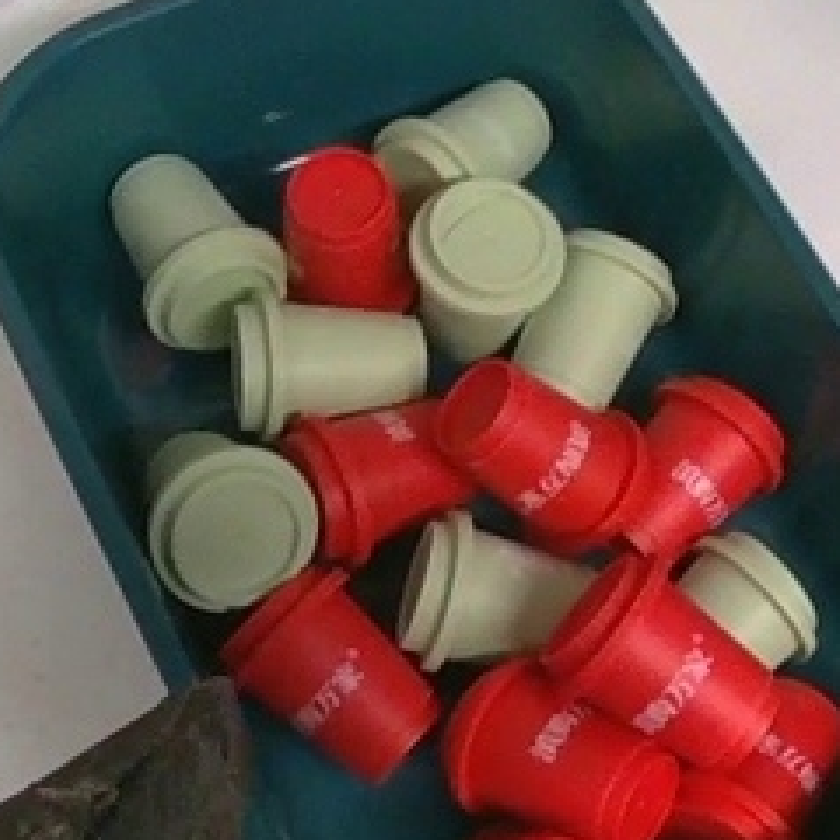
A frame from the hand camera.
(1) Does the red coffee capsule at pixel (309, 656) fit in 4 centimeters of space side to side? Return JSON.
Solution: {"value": true}
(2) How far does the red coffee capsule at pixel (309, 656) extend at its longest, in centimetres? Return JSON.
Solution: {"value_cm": 4.3}
